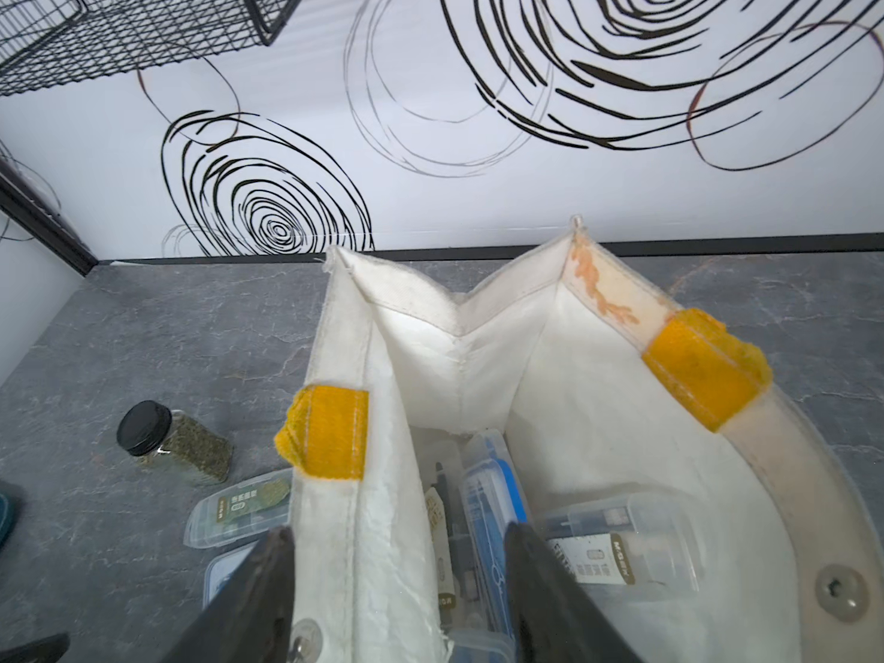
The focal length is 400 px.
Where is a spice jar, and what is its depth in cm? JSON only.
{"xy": [162, 434], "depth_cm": 34.2}
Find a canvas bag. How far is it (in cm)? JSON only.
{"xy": [521, 357], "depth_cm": 27.1}
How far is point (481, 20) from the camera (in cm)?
33.9
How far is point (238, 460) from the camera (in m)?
0.421
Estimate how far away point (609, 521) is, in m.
0.220
